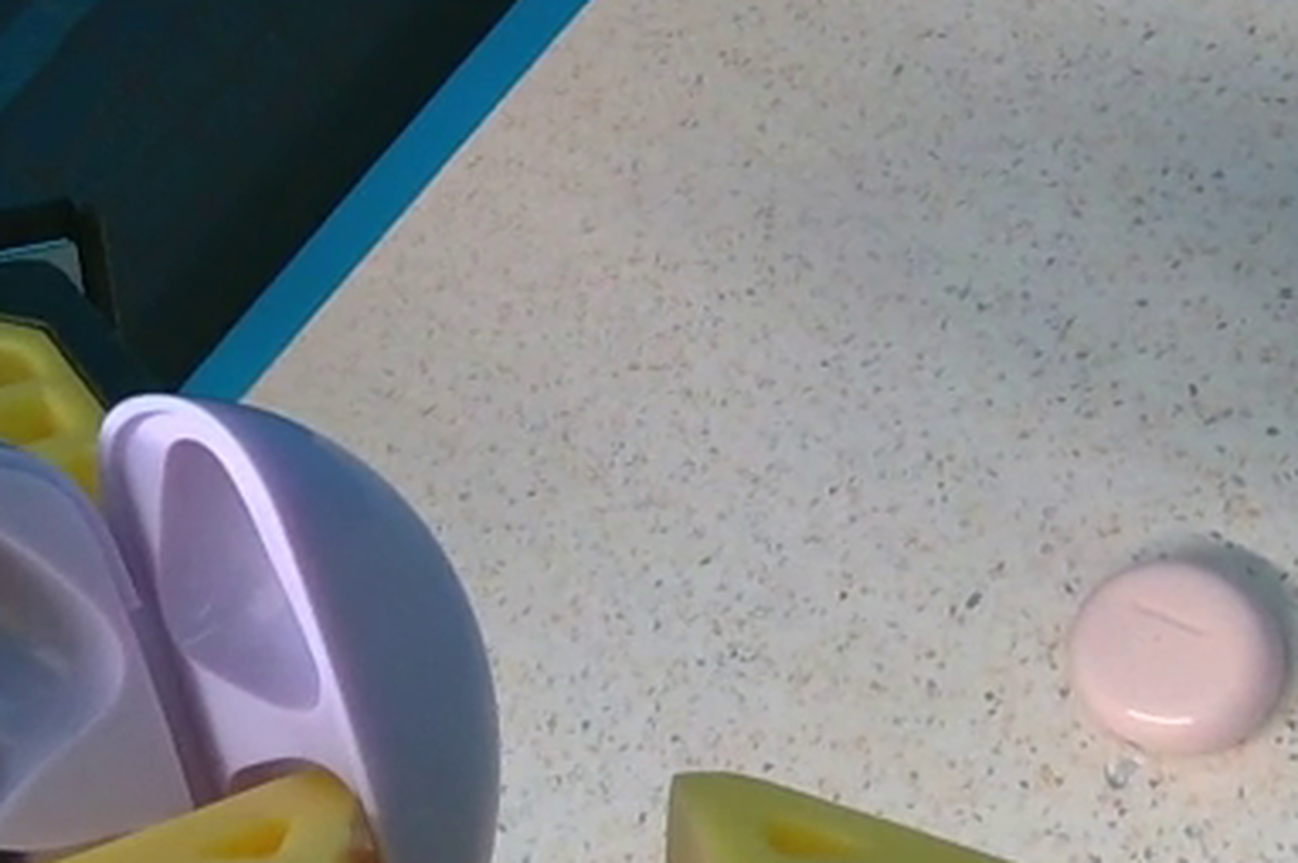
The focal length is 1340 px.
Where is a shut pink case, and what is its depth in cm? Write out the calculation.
Position in the image: (1177, 650)
Edge pixels: (1134, 746), (1219, 576)
Apparent size = sqrt((1219 - 1134)^2 + (746 - 576)^2) = 190 px
Real size ≈ 4.7 cm
Distance = focal length * real size / apparent size = 1340 * 4.7 / 190 = 33.1 cm
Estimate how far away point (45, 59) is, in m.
0.664
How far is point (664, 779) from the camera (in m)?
0.413
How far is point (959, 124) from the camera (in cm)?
49.2
